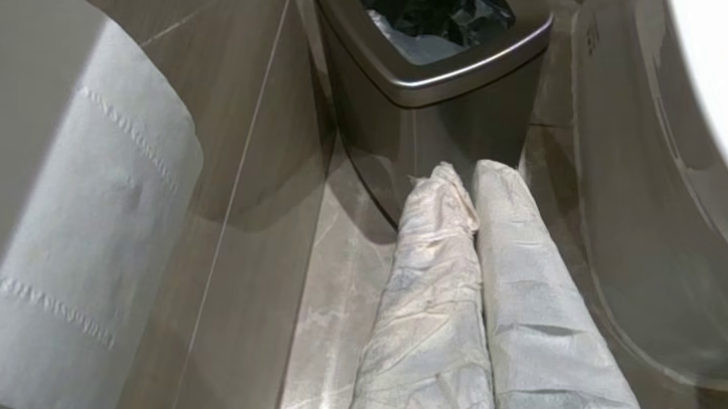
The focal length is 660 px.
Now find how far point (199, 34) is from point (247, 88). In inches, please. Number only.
4.3
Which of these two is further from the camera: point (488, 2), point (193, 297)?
point (488, 2)
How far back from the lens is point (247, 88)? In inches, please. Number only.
21.6
